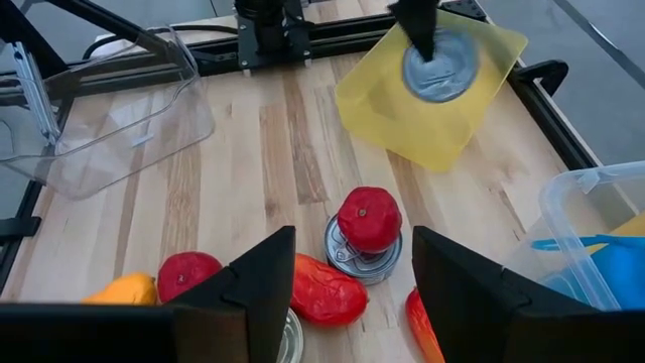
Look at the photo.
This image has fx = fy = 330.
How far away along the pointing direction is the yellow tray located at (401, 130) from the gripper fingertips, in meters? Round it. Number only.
0.31

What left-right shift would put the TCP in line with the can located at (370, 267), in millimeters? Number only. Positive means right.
39

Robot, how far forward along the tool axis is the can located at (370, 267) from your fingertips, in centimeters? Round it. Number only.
20

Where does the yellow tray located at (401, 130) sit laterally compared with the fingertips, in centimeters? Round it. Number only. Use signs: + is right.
9

